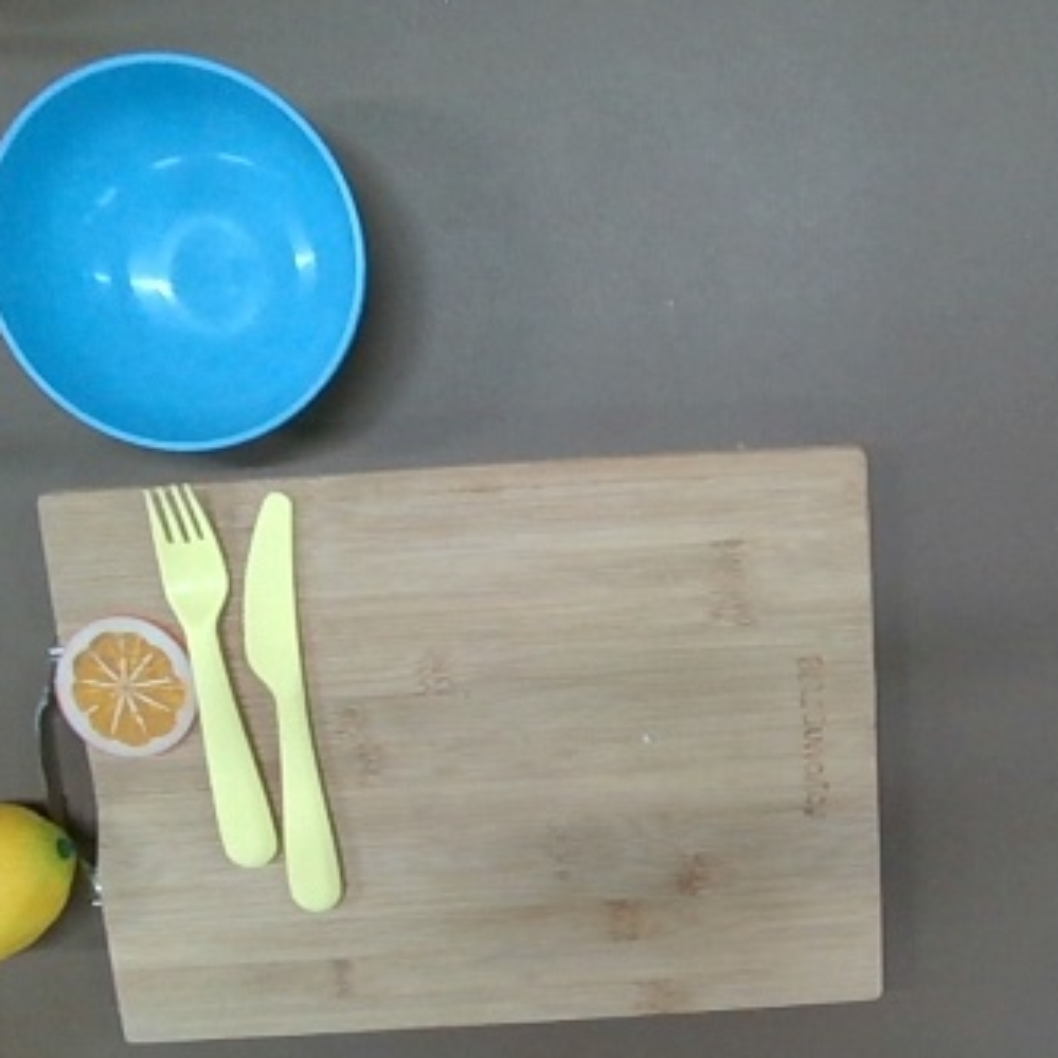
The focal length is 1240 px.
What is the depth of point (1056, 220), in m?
0.487
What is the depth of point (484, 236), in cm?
48.1
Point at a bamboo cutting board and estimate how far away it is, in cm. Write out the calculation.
Pixel: (481, 741)
Edge pixels: (89, 769), (876, 722)
Apparent span = √((876 - 89)² + (769 - 722)²) = 788 px
Physical span ≈ 32.5 cm
Distance = focal length × physical span / apparent span = 1240 × 32.5 / 788 = 51.1 cm
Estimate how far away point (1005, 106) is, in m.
0.478
